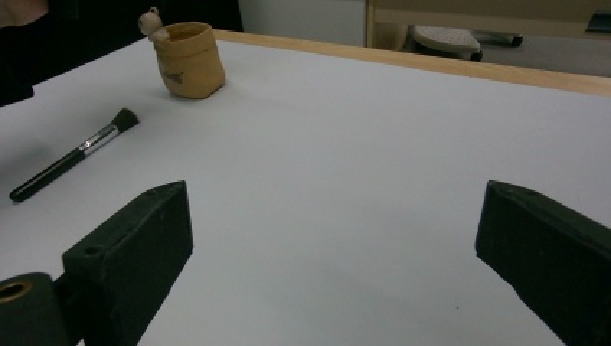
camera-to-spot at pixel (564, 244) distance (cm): 6.4
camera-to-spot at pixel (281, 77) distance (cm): 43.9
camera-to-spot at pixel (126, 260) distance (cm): 6.2
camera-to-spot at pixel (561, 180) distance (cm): 24.9
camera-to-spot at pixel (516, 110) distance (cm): 32.6
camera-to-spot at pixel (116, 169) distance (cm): 31.7
